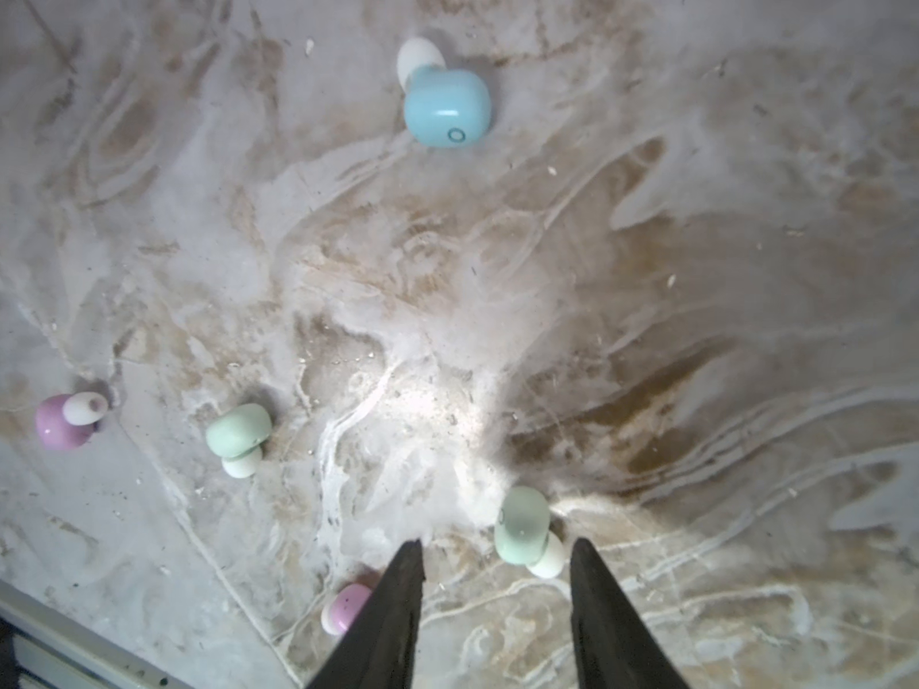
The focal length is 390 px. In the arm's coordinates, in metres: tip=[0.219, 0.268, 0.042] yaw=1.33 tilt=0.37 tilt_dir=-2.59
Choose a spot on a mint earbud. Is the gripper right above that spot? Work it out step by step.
Mint earbud: pixel (523, 525)
Where the gripper would land: (521, 502)
Offset right in the image ≈ 0.000 m
Offset up in the image ≈ -0.006 m
Image right, in the arm's axes = (cos(yaw), sin(yaw)) = (cos(1.33), sin(1.33)) = (0.238, 0.971)
Image up, in the arm's axes = (-sin(yaw), cos(yaw)) = (-0.971, 0.238)
Move = offset right * image right + offset up * image up = 0.000 * (0.238, 0.971) + (-0.006) * (-0.971, 0.238) = (0.006, -0.001) m
Goal = tip + move = (0.219, 0.268) + (0.006, -0.001) = (0.225, 0.267) m
Distance to move = sqrt(0.006^2 + (-0.001)^2) = 0.006 m
Lined up (within 0.02 m)? 0.006 < 0.02, so yes
